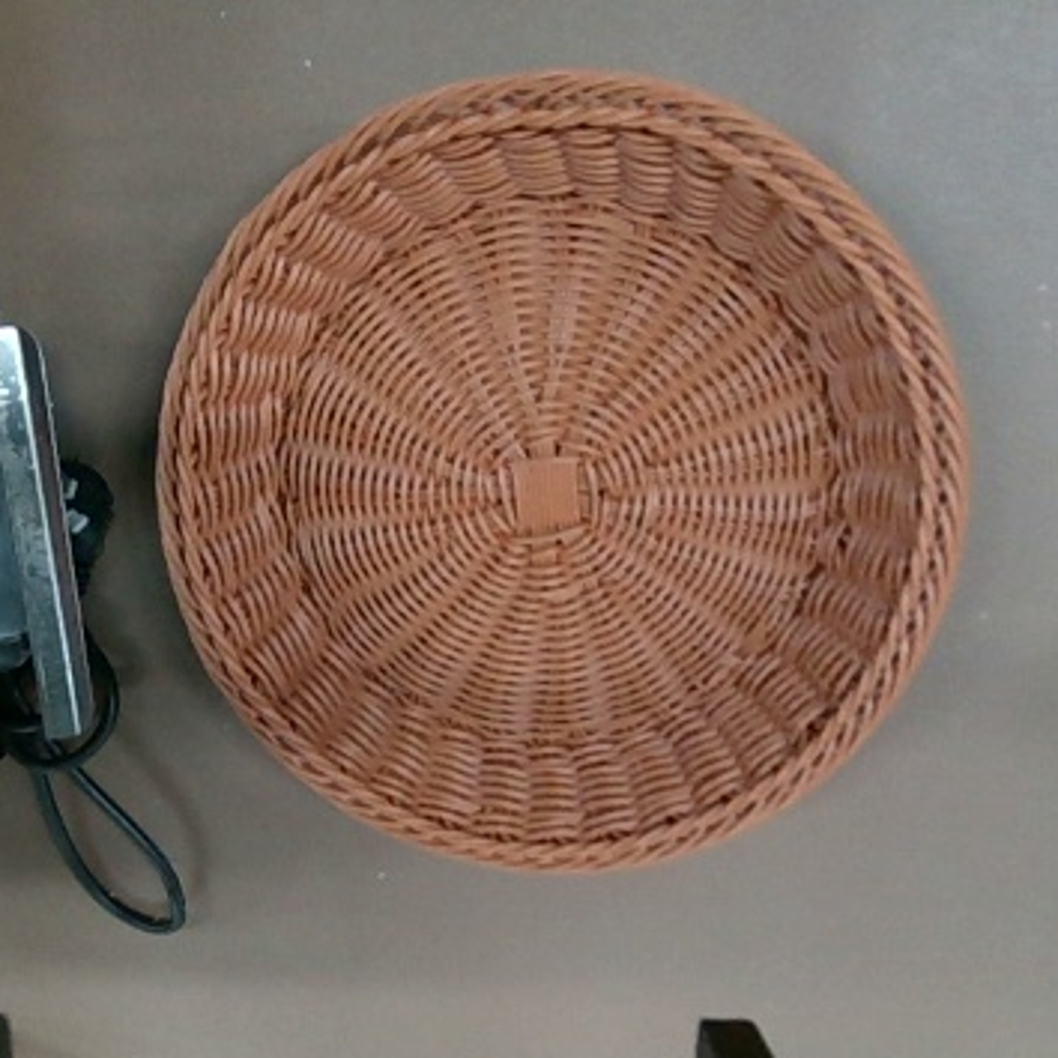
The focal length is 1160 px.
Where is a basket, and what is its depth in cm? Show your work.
Position in the image: (566, 446)
Edge pixels: (159, 470), (963, 470)
Size in pixels = 963 − 159 = 804 px
Real size ≈ 28.7 cm
Depth = focal length × real size ÷ size in pixels = 1160 × 28.7 ÷ 804 = 41.4 cm
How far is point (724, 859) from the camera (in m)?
0.52
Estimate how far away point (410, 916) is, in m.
0.55
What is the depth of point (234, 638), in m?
0.46
